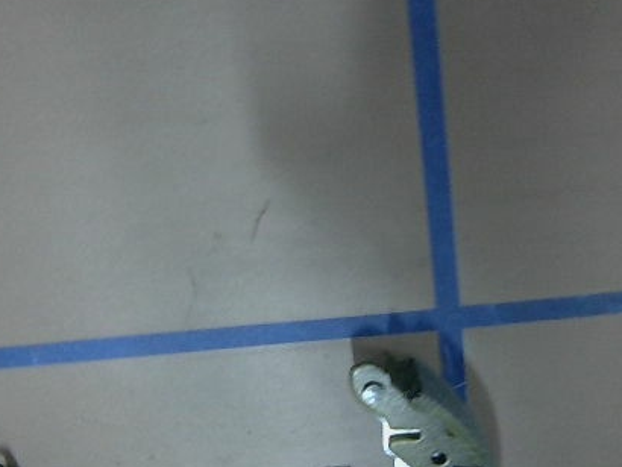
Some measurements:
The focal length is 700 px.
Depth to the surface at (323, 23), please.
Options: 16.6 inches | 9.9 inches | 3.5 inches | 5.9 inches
9.9 inches
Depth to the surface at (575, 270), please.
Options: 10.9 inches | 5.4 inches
10.9 inches
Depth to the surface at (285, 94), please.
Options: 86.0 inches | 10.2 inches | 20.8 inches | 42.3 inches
10.2 inches
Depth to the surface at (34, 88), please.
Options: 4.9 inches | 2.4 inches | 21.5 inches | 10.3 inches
10.3 inches
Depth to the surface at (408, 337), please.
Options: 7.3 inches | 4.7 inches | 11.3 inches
11.3 inches
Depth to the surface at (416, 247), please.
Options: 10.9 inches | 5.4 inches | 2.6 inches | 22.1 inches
10.9 inches
